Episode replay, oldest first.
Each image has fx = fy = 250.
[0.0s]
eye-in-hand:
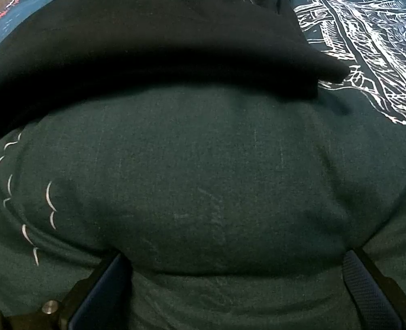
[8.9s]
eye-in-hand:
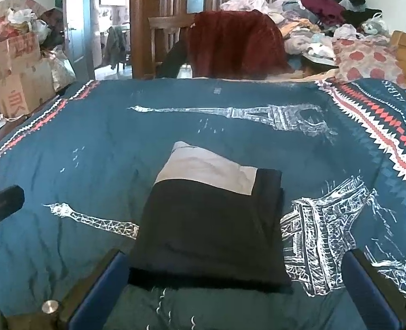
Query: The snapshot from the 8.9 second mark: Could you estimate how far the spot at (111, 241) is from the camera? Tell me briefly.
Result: Estimated at 40.8 centimeters.
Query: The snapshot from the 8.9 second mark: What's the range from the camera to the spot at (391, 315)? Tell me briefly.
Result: 5.2 centimeters or so.
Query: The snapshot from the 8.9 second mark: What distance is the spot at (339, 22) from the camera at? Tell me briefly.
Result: Maybe 134.3 centimeters.
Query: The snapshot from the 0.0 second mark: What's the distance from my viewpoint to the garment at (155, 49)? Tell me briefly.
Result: Approximately 10.7 centimeters.
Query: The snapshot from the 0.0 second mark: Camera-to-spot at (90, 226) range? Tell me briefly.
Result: About 9.6 centimeters from the camera.
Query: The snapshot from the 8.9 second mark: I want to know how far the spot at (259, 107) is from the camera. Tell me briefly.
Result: Maybe 88.9 centimeters.
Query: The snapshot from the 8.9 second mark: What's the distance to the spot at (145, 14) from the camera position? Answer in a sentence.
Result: That's 186.9 centimeters.
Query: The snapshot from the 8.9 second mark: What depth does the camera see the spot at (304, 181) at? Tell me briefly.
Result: 52.2 centimeters from the camera.
